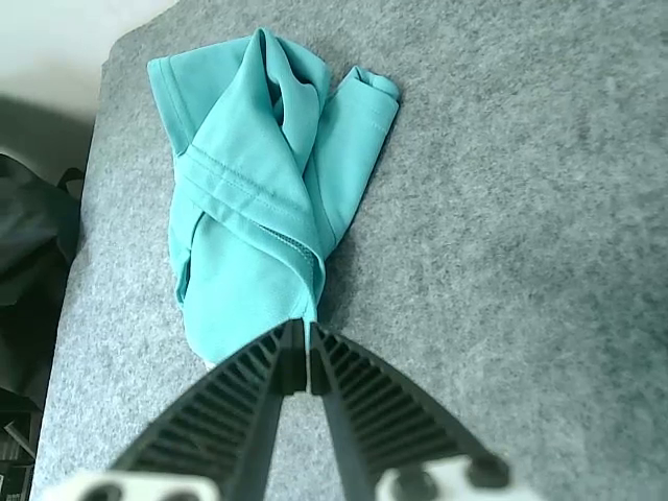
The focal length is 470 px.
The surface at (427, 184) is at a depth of 23.4 centimetres.
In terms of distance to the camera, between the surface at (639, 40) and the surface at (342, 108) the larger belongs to the surface at (342, 108).
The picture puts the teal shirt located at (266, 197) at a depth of 25.2 centimetres.
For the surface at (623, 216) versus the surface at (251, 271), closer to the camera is the surface at (623, 216).
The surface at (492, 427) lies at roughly 18.6 centimetres from the camera.
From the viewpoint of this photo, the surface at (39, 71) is 55.2 centimetres away.
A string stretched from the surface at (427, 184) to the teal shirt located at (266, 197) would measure 8.4 centimetres.
